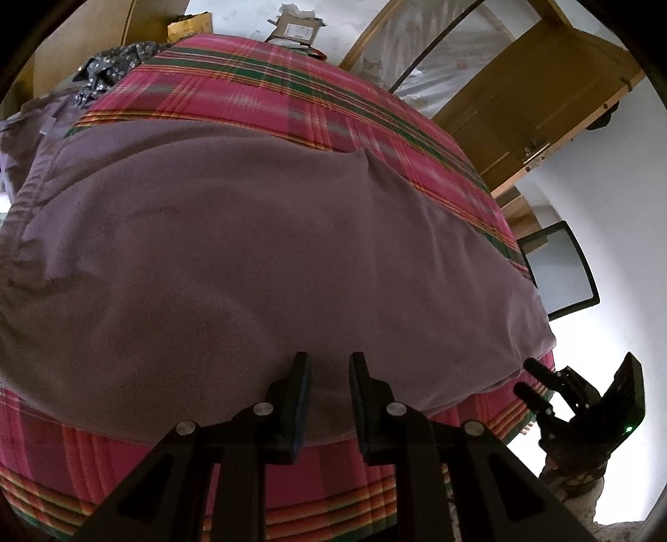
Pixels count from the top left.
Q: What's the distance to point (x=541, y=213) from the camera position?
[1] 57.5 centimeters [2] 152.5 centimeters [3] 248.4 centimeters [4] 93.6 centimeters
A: [4]
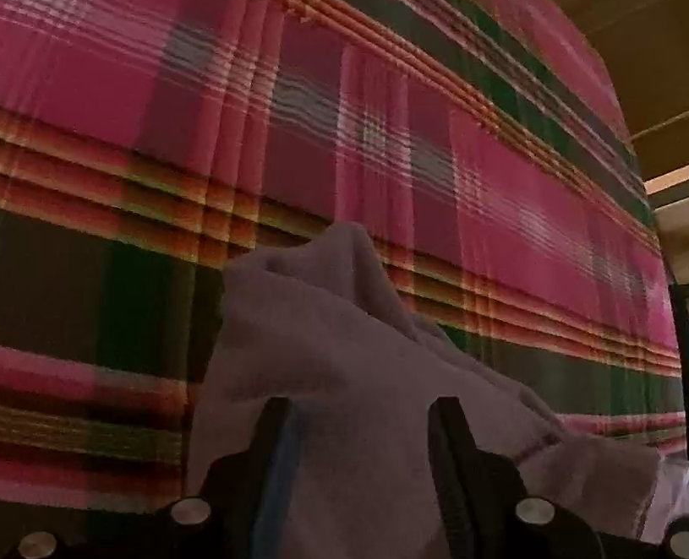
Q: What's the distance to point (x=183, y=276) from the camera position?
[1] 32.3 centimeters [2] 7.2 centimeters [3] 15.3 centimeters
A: [3]
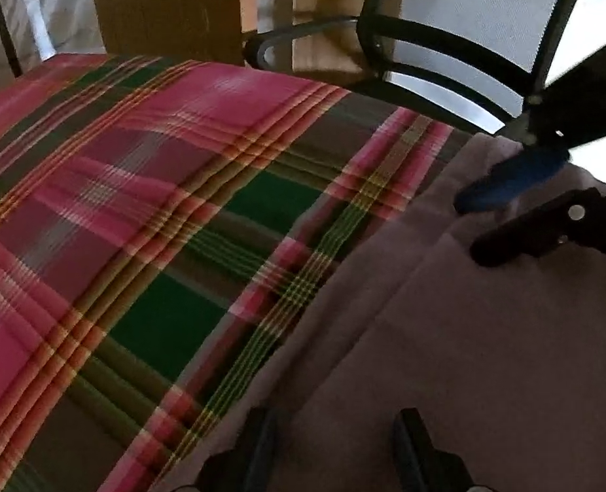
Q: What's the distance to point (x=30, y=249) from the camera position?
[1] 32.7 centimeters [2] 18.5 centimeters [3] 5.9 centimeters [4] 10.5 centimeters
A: [2]
